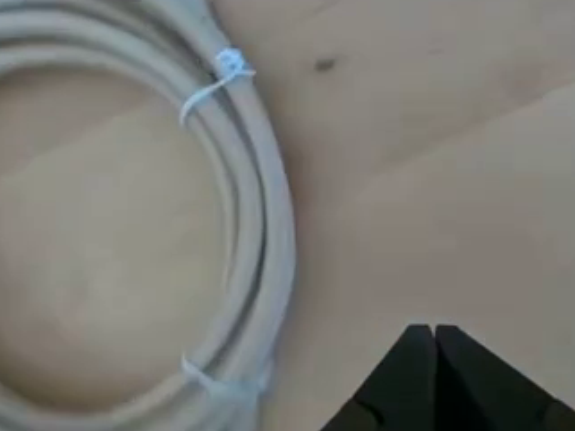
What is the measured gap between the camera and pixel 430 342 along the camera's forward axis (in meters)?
0.09

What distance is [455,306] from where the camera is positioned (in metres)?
0.16

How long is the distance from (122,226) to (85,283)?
23 millimetres

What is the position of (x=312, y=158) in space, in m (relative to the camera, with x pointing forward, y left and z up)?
(0.169, -0.008, 0.016)

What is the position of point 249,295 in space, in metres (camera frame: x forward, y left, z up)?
(0.173, 0.010, -0.024)

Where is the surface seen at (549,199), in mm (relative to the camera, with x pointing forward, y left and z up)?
(154, -73, 5)

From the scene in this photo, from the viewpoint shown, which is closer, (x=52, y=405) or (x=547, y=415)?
(x=547, y=415)

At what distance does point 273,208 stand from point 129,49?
0.06 m

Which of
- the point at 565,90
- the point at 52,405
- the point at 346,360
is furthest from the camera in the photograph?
the point at 52,405

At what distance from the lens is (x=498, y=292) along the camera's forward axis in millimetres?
160

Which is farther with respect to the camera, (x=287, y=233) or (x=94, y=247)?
(x=94, y=247)

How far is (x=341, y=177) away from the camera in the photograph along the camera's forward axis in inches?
6.59

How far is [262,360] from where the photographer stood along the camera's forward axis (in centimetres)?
17.7

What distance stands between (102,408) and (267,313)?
2.69 inches

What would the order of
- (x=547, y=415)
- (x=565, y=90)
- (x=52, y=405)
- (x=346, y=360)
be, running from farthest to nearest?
(x=52, y=405)
(x=346, y=360)
(x=565, y=90)
(x=547, y=415)

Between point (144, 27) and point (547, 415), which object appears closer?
point (547, 415)

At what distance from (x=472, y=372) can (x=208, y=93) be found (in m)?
0.10

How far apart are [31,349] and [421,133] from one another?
0.465 ft

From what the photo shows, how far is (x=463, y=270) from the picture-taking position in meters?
0.16

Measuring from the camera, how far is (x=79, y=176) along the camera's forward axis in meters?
0.19

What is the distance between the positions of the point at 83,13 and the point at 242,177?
0.200ft

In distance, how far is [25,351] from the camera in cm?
19.9

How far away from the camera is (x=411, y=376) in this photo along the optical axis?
0.08 metres
